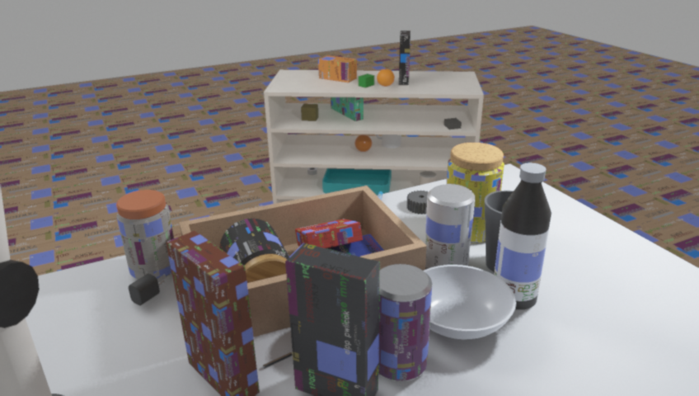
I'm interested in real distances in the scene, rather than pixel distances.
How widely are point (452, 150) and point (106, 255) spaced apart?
1953 mm

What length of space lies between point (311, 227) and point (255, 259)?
141 mm

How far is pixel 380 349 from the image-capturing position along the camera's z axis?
64.6 cm

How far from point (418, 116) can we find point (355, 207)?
1.34 meters

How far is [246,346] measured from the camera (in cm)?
60.7

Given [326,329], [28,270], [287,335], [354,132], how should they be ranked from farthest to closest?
[354,132] → [287,335] → [326,329] → [28,270]

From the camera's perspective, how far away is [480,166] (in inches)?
33.70

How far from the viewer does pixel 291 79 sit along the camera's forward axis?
2194 mm

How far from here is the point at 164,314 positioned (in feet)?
2.54

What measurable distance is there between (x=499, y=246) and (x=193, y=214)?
7.134ft

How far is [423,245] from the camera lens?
0.78 m

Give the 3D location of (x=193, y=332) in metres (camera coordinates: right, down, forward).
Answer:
(-0.174, 0.150, 0.642)

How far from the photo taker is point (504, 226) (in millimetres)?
736

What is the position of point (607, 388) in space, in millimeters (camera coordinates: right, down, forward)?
(290, 214, 646)

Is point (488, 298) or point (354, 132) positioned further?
point (354, 132)

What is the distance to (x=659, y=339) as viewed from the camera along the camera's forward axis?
0.72m

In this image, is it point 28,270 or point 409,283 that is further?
point 409,283
